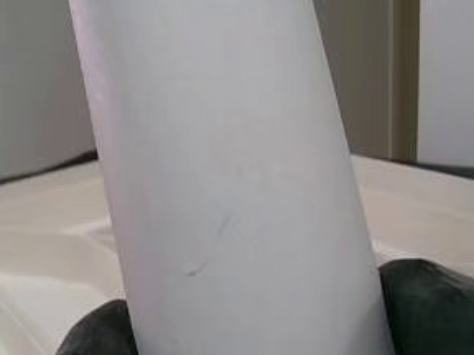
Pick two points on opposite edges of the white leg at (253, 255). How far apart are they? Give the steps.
Physical size ≈ 3.3 cm
Edge pixels: (123, 278), (368, 235)
Size in pixels = √((368 - 123)² + (278 - 235)²) = 249 px
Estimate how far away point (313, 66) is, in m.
0.087
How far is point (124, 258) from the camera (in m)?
0.088
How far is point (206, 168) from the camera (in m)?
0.079
